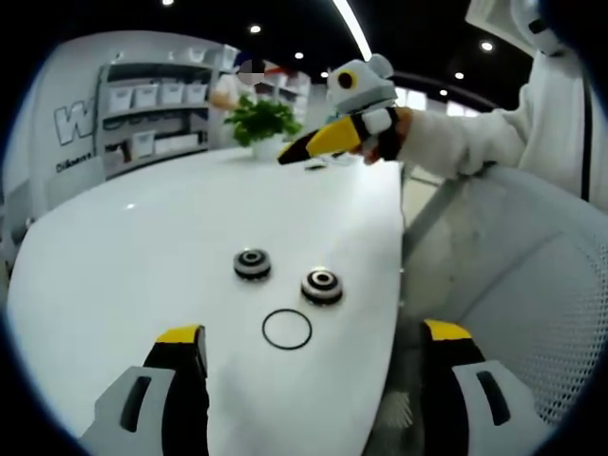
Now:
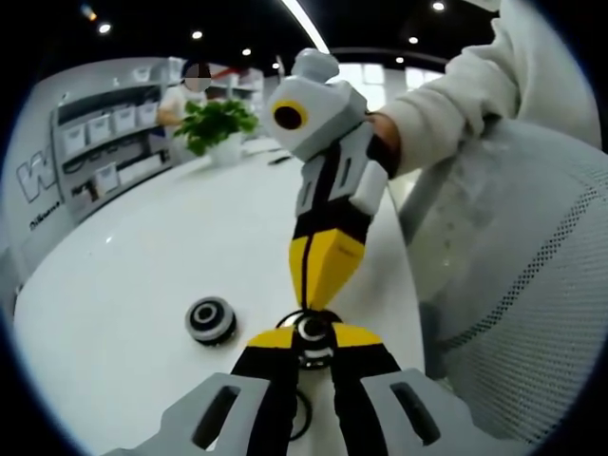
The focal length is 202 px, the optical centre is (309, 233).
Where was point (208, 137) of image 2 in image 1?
[254, 131]
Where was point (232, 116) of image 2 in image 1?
[279, 118]
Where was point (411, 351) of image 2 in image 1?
[389, 314]
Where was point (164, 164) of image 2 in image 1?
[201, 145]
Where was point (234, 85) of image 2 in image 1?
[281, 85]
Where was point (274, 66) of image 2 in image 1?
[322, 74]
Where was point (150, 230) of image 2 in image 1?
[195, 198]
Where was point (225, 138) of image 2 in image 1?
[270, 136]
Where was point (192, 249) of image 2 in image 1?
[236, 219]
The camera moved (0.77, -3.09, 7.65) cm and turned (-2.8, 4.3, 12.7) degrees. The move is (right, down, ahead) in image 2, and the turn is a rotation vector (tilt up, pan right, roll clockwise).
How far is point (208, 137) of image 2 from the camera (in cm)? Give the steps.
Match in image 1: (254, 131)
Lens distortion: too large to triangulate
Depth ≈ 64.7 cm
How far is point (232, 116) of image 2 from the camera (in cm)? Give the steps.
Match in image 1: (279, 118)
Lens distortion: too large to triangulate
Depth ≈ 63.4 cm
